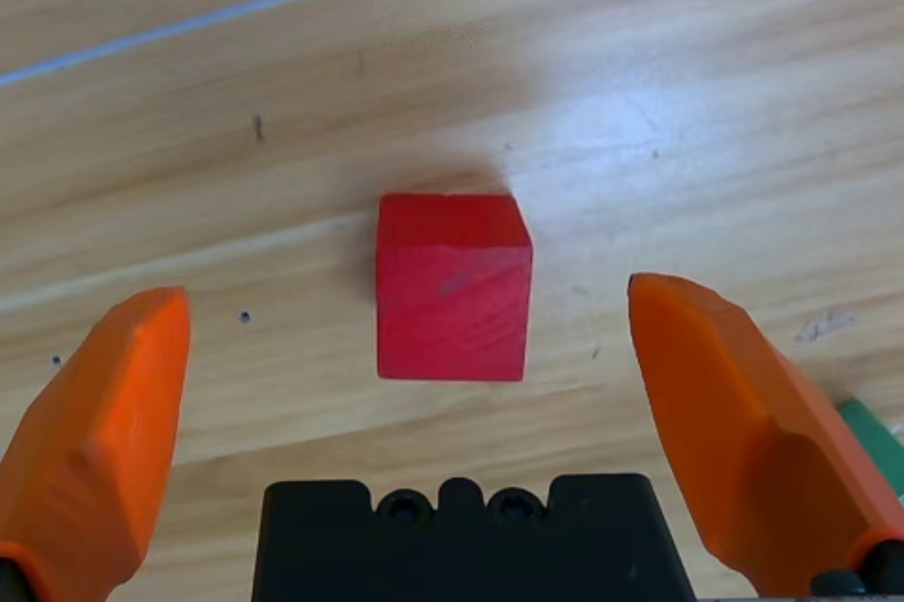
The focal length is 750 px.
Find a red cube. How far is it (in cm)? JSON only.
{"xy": [452, 284], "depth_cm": 19.1}
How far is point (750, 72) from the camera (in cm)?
20.4
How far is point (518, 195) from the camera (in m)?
0.222
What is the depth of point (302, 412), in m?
0.258
